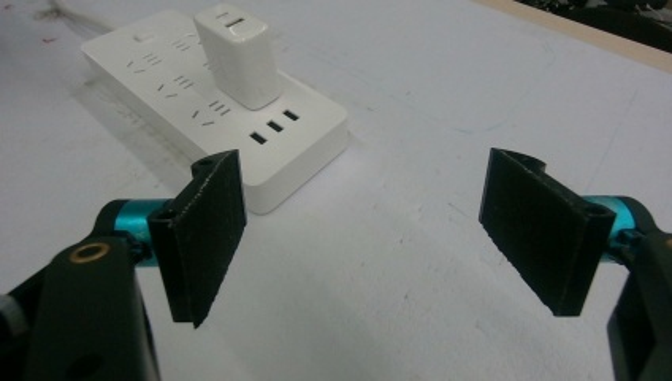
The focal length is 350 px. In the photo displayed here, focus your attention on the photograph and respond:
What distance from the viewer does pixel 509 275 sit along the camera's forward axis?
0.19 metres

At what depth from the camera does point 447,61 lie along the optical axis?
319 millimetres

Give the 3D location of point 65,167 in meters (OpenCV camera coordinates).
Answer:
(-0.186, -0.015, 0.235)

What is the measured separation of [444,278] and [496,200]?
100 millimetres

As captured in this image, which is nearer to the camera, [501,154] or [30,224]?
[501,154]

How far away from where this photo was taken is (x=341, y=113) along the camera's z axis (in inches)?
8.92

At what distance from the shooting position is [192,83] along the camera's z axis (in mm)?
245

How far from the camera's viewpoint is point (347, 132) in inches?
10.19

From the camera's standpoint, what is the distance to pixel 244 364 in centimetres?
16.4

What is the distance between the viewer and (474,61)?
319 millimetres

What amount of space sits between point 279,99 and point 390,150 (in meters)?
0.09

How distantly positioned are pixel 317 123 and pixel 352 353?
135 mm

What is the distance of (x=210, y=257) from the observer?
0.09 metres

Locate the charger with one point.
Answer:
(238, 54)

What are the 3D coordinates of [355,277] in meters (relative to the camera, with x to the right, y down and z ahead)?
(0.011, 0.048, 0.191)

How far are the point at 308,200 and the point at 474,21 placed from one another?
0.29 meters

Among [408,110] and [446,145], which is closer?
[446,145]

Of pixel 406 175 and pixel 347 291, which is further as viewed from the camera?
pixel 406 175
